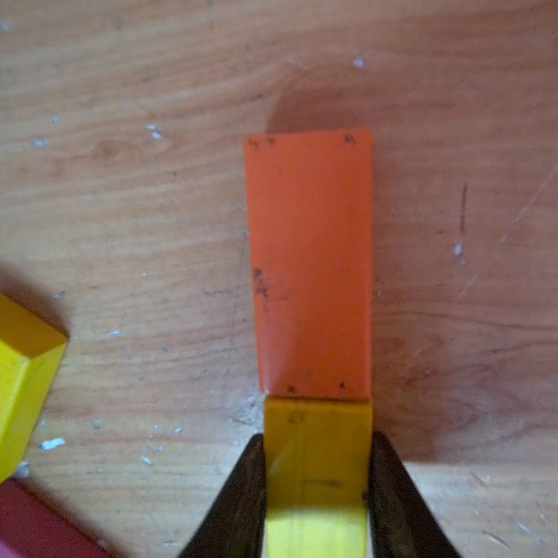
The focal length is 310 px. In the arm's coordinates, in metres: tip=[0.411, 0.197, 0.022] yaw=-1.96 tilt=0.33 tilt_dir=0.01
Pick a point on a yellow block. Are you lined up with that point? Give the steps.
Yellow block: at (317, 482)
Where the gripper would land: (321, 450)
Error right in the image ≈ 0.001 m
Error up in the image ≈ 0.001 m
Image right, in the arm's axes = (cos(yaw), sin(yaw)) = (cos(-1.96), sin(-1.96)) = (-0.379, -0.925)
Image up, in the arm's axes = (-sin(yaw), cos(yaw)) = (0.925, -0.379)
Move = error right × image right + error up × image up = 0.001 × (-0.379, -0.925) + 0.001 × (0.925, -0.379) = (0.001, -0.001) m
Target = tip + move = (0.411, 0.197) + (0.001, -0.001) = (0.412, 0.196) m
Length of the move = √(0.001² + (-0.001)²) = 0.001 m
Lined up (within 0.02 m)? 0.001 < 0.02, so yes
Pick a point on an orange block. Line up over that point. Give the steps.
Orange block: at (309, 261)
Where the gripper would land: (321, 450)
Error right in the image ≈ -0.002 m
Error up in the image ≈ 0.057 m
Image right, in the arm's axes = (cos(yaw), sin(yaw)) = (cos(-1.96), sin(-1.96)) = (-0.379, -0.925)
Image up, in the arm's axes = (-sin(yaw), cos(yaw)) = (0.925, -0.379)
Move = error right × image right + error up × image up = -0.002 × (-0.379, -0.925) + 0.057 × (0.925, -0.379) = (0.053, -0.020) m
Target = tip + move = (0.411, 0.197) + (0.053, -0.020) = (0.464, 0.177) m
Length of the move = √(0.053² + (-0.020)²) = 0.057 m
Lined up before moving (within 0.02 m)? 0.057 ≥ 0.02, so no
